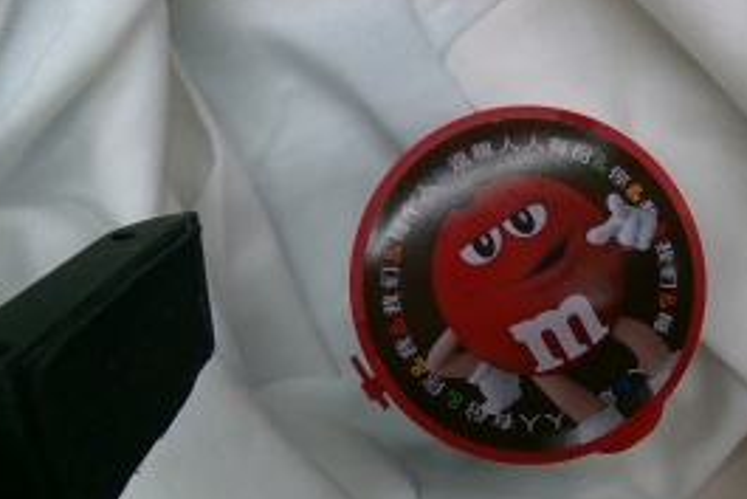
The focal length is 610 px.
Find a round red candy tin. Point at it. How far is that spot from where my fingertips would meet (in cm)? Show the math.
Where the fingertips would meet: at (517, 245), depth ≈ 11.2 cm
Round red candy tin: at (531, 286), depth ≈ 10.7 cm
Ahead = object depth − fingertip depth = 10.7 − 11.2 = -0.5 cm
Right of the fingertips ≈ 0.2 cm
Down from the fingertips ≈ 0.7 cm
Straight-line distance = √(ahead² + right² + down²) = √((-0.5)² + 0.2² + 0.7²) = 0.9 cm
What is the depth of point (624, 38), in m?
0.188
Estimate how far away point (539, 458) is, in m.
0.107
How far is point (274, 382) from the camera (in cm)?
17.5
